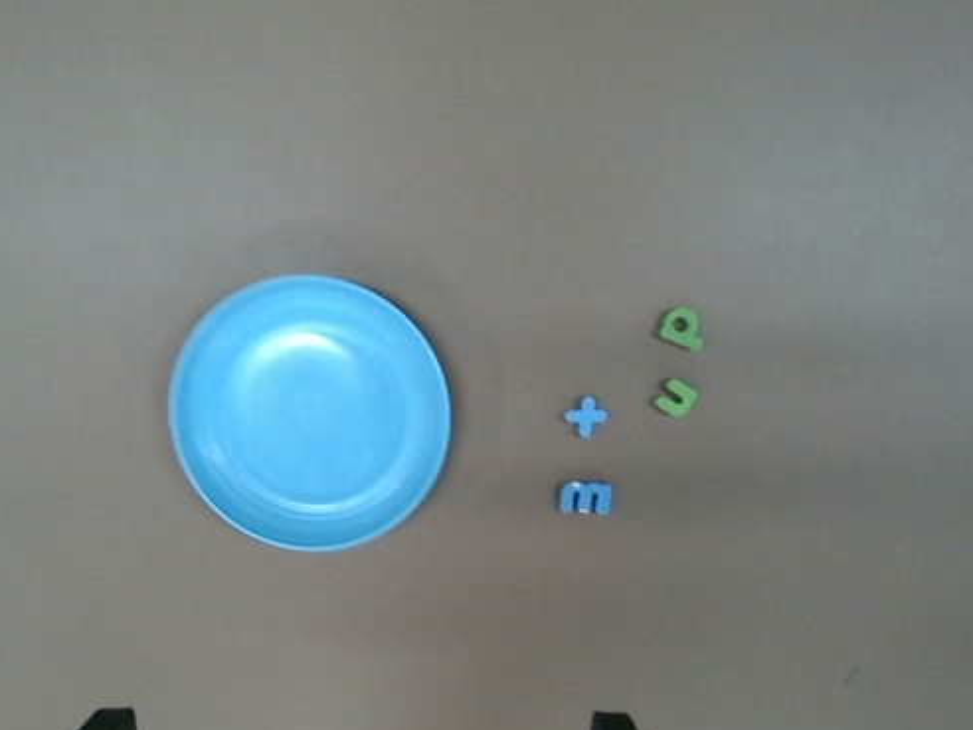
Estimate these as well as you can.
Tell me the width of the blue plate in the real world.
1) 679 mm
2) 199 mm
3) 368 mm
2)
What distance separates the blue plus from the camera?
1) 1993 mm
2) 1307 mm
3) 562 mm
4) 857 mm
3)
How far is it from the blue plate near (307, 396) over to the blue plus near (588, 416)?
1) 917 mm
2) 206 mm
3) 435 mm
2)
